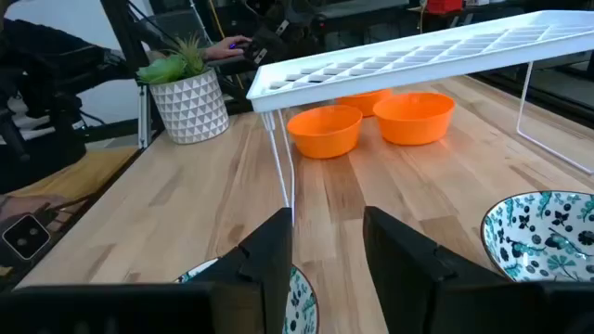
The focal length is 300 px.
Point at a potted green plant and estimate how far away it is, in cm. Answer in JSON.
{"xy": [180, 79], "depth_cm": 59.2}
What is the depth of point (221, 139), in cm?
61.1
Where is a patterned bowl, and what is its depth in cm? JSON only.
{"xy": [536, 228], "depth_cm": 23.3}
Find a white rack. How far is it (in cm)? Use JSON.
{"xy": [450, 47], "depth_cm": 31.2}
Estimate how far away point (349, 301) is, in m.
0.24
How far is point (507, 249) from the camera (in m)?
0.23
